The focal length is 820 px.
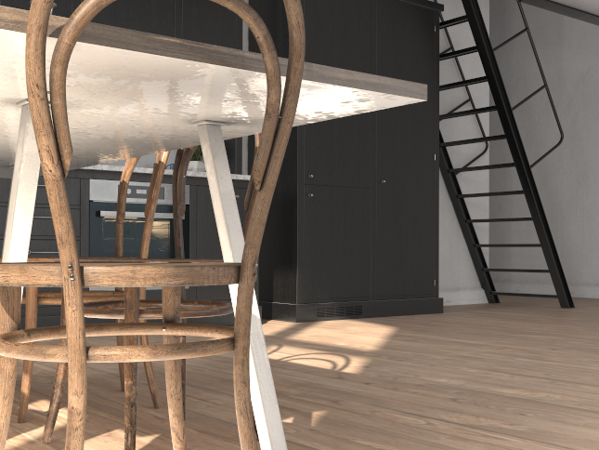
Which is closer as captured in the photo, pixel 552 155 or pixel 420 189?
pixel 420 189

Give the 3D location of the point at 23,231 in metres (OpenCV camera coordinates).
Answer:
(-0.54, 0.01, 1.64)

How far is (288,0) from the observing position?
1.20 metres

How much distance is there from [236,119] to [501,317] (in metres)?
4.47

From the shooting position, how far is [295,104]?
4.12ft

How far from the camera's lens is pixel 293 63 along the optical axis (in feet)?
4.07

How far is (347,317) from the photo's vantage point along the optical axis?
5.68 metres

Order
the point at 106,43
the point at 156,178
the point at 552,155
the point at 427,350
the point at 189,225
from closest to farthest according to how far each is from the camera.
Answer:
the point at 106,43 < the point at 156,178 < the point at 427,350 < the point at 189,225 < the point at 552,155

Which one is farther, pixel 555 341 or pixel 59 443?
pixel 555 341

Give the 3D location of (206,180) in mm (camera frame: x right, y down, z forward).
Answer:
(-565, -268, 5075)

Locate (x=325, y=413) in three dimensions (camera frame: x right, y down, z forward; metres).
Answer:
(0.08, 0.55, 2.38)

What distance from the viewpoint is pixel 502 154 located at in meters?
9.34

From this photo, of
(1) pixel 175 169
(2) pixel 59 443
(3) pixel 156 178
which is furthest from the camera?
(3) pixel 156 178

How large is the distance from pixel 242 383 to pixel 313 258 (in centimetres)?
432

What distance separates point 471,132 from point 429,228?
159 centimetres

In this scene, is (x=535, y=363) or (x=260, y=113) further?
(x=535, y=363)

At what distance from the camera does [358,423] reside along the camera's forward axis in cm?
224

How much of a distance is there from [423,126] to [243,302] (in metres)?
5.14

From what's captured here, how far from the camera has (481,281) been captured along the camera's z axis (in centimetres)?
741

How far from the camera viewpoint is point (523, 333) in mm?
4702

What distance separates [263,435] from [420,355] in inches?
86.9

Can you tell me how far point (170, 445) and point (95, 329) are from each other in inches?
24.7

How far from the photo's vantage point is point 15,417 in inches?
92.3
